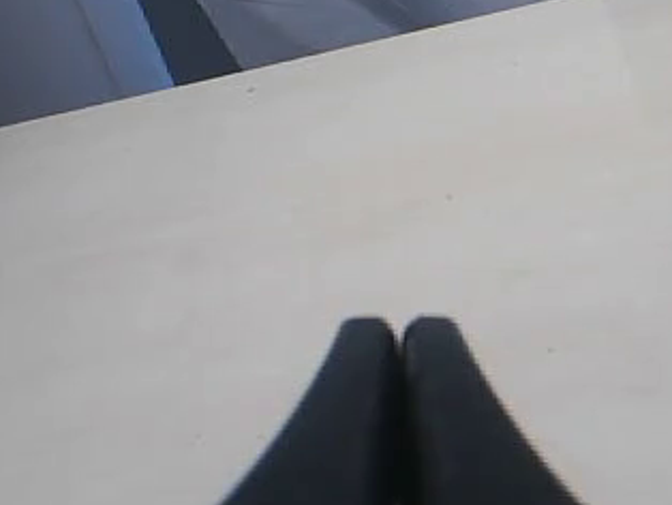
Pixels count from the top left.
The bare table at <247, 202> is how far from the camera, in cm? Roughly 57.6 centimetres.
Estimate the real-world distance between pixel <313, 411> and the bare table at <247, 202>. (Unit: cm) My estimate is 48.4 centimetres.
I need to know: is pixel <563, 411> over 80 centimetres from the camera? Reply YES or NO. NO
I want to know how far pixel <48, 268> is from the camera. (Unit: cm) Close to 58.2 centimetres.
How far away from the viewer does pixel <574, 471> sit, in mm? It's 365 millimetres away.
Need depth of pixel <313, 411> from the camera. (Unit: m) 0.096 metres.
